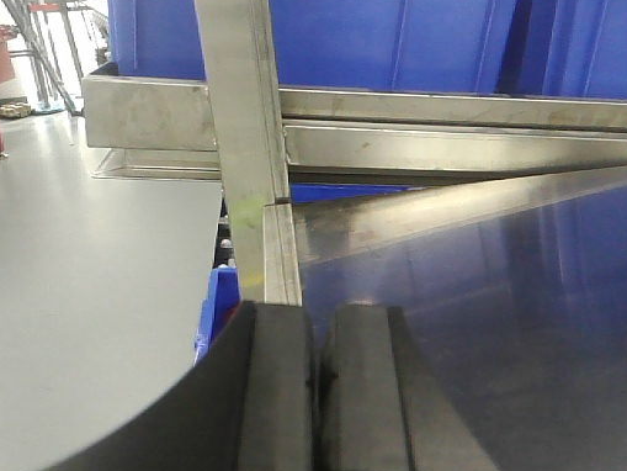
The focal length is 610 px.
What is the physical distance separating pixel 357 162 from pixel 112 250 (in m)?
1.81

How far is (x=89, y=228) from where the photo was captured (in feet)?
7.92

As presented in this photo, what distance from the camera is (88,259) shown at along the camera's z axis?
2.16 m

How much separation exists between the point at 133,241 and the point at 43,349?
680 millimetres

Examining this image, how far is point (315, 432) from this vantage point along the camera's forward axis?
8.3 centimetres

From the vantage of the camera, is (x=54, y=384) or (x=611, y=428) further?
(x=54, y=384)

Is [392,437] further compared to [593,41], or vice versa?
[593,41]

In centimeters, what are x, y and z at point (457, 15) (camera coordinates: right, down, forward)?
(15.8, -24.1, 66.5)

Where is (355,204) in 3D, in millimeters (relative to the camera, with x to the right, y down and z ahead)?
(40, -30, 572)

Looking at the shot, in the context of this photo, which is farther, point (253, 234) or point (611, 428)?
point (253, 234)

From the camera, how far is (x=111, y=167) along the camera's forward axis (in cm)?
62.4

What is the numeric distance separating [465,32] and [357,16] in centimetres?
12.3

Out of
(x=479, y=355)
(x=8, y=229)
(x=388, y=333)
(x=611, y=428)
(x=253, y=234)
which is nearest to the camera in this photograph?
(x=388, y=333)

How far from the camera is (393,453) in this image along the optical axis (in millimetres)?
76

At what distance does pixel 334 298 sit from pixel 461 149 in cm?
26.5

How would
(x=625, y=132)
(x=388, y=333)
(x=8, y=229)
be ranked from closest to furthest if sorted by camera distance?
1. (x=388, y=333)
2. (x=625, y=132)
3. (x=8, y=229)

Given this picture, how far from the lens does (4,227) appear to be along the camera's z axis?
8.137 feet

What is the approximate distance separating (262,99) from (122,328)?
1346mm

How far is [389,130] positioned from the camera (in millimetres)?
580

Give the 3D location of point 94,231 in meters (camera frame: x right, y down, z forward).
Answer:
(-0.859, -0.017, 2.383)

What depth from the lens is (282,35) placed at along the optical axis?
0.65 meters

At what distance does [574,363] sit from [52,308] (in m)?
1.79

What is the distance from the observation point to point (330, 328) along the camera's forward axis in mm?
107
